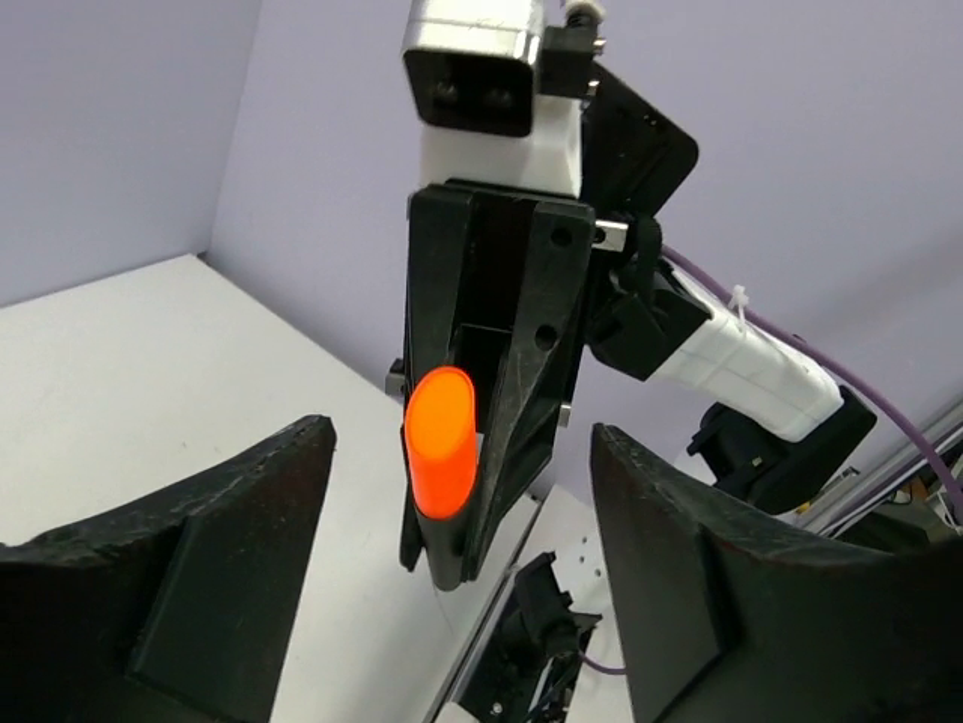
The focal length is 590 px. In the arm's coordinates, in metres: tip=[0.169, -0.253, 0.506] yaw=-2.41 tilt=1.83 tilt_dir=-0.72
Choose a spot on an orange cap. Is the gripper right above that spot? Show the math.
Orange cap: pixel (440, 414)
Where the gripper would land: (457, 433)
Offset right in the picture ≈ -0.006 m
Offset up in the picture ≈ 0.000 m
Picture right, in the arm's axes = (cos(yaw), sin(yaw)) = (cos(-2.41), sin(-2.41)) = (-0.744, -0.668)
Picture up, in the arm's axes = (-sin(yaw), cos(yaw)) = (0.668, -0.744)
Move = offset right × picture right + offset up × picture up = -0.006 × (-0.744, -0.668) + 0.000 × (0.668, -0.744) = (0.004, 0.004) m
New position = tip + move = (0.169, -0.253) + (0.004, 0.004) = (0.173, -0.249) m
Distance to move = √(0.004² + 0.004²) = 0.006 m
Lined up (within 0.02 m)? 0.006 < 0.02, so yes
